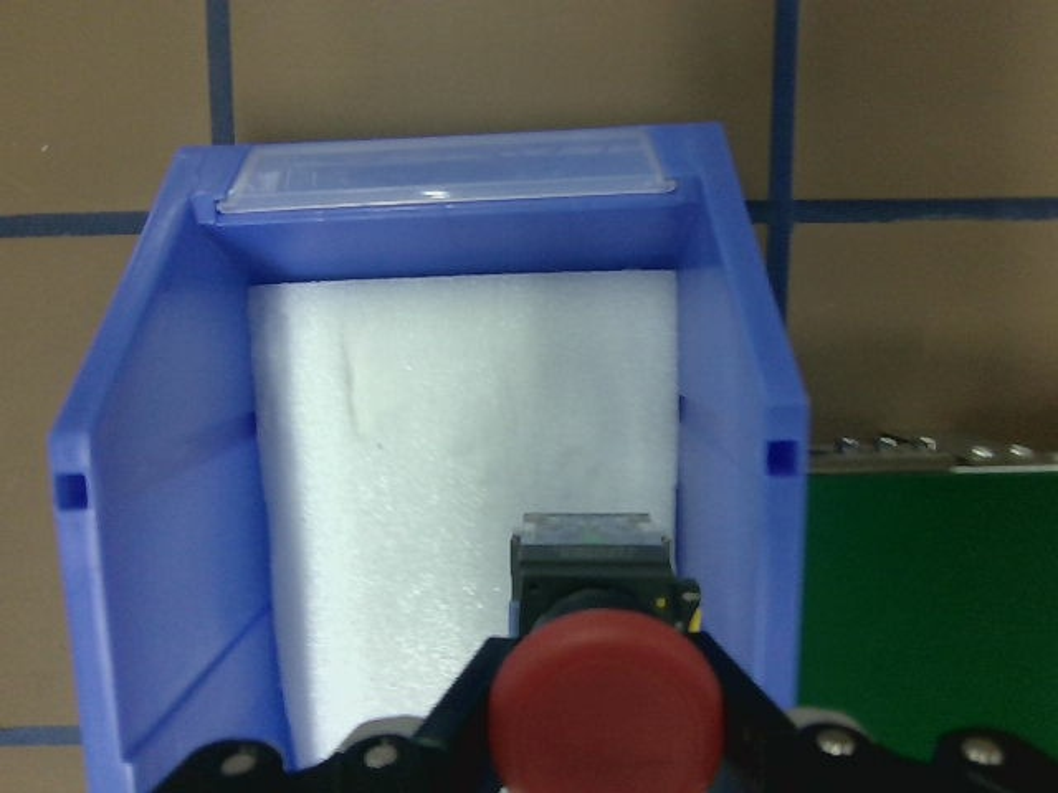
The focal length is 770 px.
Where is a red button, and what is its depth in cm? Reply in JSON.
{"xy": [604, 701], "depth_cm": 12.1}
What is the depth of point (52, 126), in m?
0.33
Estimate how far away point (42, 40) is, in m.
0.33
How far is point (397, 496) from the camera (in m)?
0.32
